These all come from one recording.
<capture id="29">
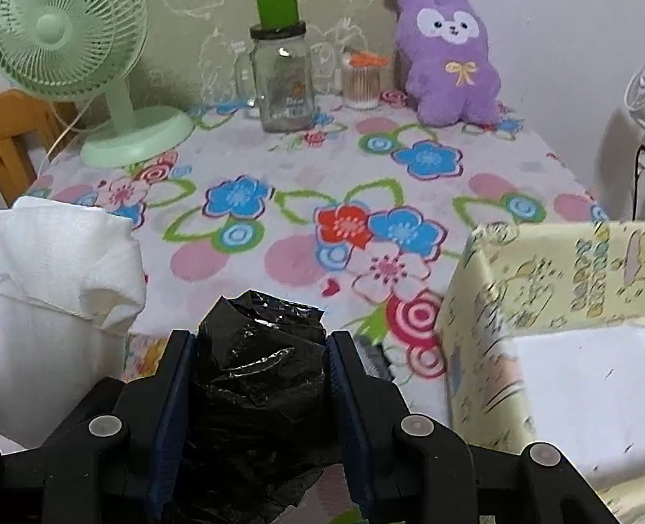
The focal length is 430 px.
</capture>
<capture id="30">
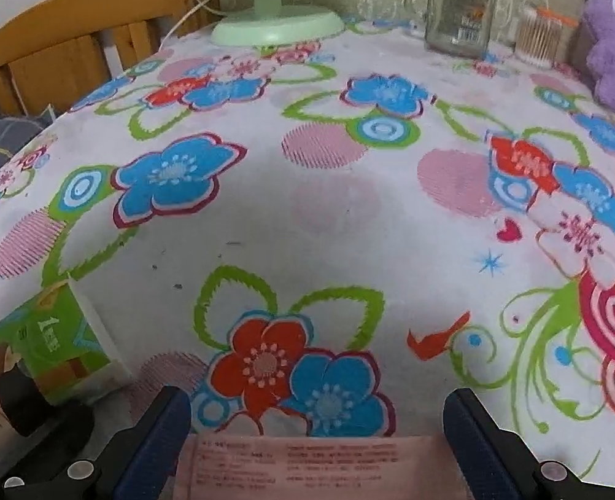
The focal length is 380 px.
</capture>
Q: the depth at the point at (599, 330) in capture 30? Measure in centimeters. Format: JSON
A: {"answer_cm": 13.3}
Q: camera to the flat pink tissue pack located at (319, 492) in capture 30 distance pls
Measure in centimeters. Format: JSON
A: {"answer_cm": 9.6}
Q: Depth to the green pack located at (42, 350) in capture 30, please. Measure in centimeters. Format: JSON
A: {"answer_cm": 10.7}
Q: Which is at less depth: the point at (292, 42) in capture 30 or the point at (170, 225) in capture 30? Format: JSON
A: {"answer": "point at (170, 225) in capture 30"}
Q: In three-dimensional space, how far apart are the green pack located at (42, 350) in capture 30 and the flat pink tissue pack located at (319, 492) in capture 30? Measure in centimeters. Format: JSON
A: {"answer_cm": 10.6}
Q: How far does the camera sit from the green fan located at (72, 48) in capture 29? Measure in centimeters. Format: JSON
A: {"answer_cm": 37.7}
